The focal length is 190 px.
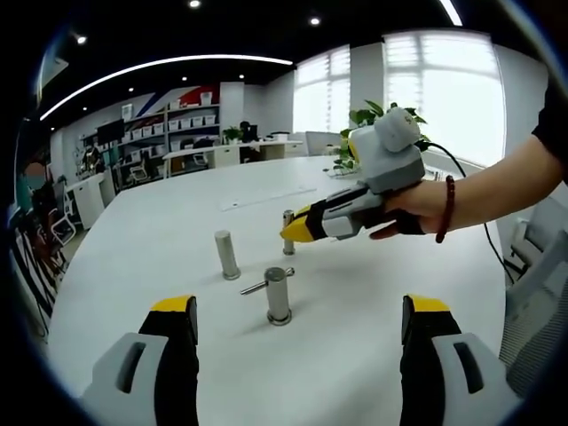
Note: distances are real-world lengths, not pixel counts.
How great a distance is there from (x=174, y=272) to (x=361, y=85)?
10.418 feet

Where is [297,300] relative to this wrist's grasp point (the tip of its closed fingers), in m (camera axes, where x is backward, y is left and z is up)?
(-0.086, 0.001, -0.039)

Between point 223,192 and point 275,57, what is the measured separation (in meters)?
4.32

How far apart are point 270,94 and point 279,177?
209.12 inches

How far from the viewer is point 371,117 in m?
0.72

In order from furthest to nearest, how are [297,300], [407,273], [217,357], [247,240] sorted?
[247,240] → [407,273] → [297,300] → [217,357]

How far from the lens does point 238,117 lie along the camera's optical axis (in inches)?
182.97

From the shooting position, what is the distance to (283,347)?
5.71 inches

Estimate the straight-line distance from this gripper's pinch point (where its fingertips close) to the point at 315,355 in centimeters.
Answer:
7.4

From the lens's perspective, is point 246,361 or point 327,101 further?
point 327,101

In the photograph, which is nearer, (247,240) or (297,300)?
(297,300)

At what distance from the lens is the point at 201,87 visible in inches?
152.91

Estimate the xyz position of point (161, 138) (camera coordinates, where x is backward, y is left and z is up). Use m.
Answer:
(-3.638, 3.479, 2.007)

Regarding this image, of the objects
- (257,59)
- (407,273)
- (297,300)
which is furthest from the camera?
(257,59)

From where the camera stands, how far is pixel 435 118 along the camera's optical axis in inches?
63.00

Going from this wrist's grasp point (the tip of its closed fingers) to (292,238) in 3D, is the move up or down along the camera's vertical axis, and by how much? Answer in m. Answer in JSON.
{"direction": "up", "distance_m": 0.031}

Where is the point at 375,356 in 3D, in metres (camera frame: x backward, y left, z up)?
(-0.128, -0.076, -0.133)

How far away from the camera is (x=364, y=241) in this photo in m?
0.31

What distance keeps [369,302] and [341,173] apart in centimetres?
66.1

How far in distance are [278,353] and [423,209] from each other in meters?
0.19

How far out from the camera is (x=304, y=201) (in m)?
0.48

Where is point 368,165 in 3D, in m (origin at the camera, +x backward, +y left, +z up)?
(-0.158, -0.067, 0.046)

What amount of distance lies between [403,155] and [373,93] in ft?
9.42

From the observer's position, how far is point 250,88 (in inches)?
182.12

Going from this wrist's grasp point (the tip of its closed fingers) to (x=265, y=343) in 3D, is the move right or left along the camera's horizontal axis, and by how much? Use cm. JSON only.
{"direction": "left", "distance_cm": 3.2}

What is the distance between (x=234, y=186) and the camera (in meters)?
0.60

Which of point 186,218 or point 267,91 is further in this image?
point 267,91
